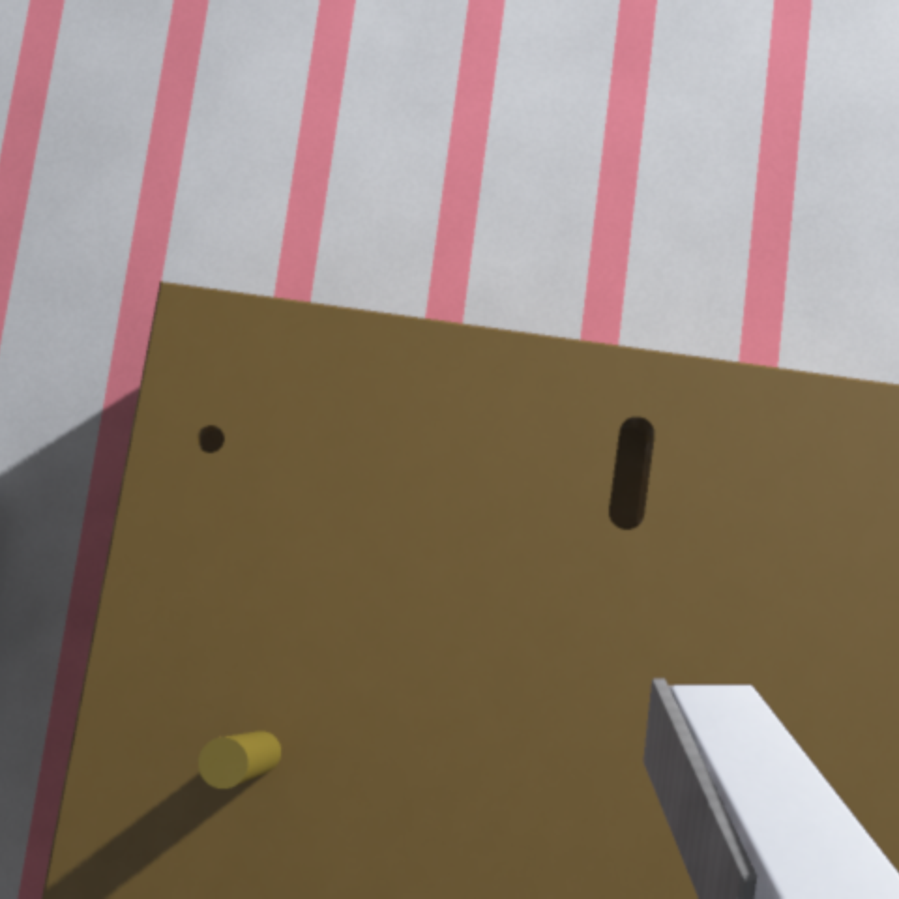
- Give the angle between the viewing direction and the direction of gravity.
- Approx. 10 deg
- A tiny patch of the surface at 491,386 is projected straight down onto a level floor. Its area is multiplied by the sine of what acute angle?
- Approx. 90 deg
